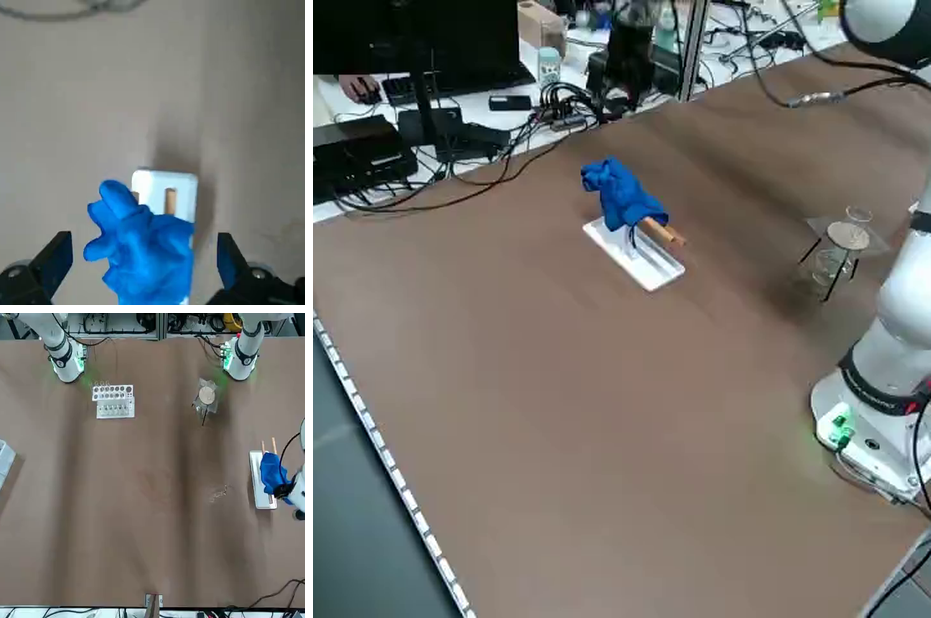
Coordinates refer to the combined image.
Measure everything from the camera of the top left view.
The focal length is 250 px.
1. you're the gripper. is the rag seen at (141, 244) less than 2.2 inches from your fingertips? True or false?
false
